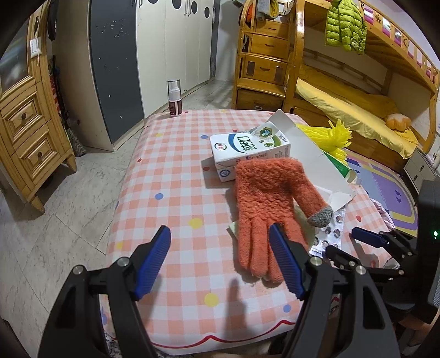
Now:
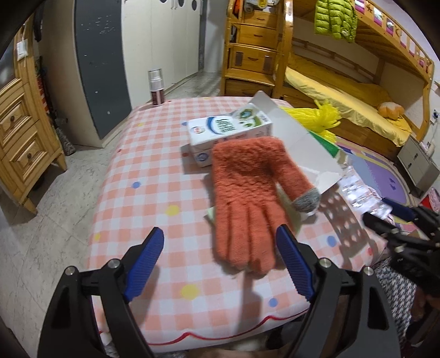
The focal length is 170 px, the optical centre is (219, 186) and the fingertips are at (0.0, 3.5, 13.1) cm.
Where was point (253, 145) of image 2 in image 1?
[274, 165]
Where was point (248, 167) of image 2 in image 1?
[269, 186]
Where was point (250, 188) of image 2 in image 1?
[269, 205]
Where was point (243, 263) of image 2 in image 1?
[262, 273]
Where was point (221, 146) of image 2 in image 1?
[244, 164]
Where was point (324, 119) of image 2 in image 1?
[337, 140]
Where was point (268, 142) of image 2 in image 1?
[288, 163]
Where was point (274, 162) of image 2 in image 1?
[293, 182]
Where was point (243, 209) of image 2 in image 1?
[263, 224]
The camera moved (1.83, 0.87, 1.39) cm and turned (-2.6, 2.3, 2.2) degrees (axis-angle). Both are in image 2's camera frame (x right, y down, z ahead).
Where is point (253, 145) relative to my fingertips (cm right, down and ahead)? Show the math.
Match in image 1: (274, 165)
Lens distortion: too large to triangulate
Estimated depth ≈ 16.8 cm
Right of the camera ≈ 3.5 cm
Down from the camera ≈ -4.2 cm
Offset = (right, down, depth) - fingertips = (3.5, -4.2, 16.8) - (0.0, 3.5, 13.1) = (3.5, -7.7, 3.7) cm
Is that point where the fingertips would close? no
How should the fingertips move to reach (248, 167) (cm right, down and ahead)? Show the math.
Match in image 1: (269, 186)
Lens distortion: small
With the camera's turn undone = (269, 186) rotated by (2.6, -2.3, -2.2) degrees = (262, 177)
Shift in x = 262 - 248 = 14 px
Pixels from centre = 262 - 219 = 43 px
Depth = (focal length · move right - pixels from centre · move ahead) / shift = (170 · 1.83 - 43 · 1.39) / 14 = (311.1 - 59.77) / 14 = 251.33 / 14 = 18.0 cm
Right of the camera = (x - centre x) · depth / focal length = (248 - 219) · 18.0 / 170 = 3.1 cm
Down from the camera = (y - centre y) · depth / focal length = (167 - 186) · 18.0 / 170 = -2.0 cm
Offset = (right, down, depth) - fingertips = (3.1, -2.0, 18.0) - (0.0, 3.5, 13.1) = (3.1, -5.5, 4.9) cm
Is that point where the fingertips would close? no
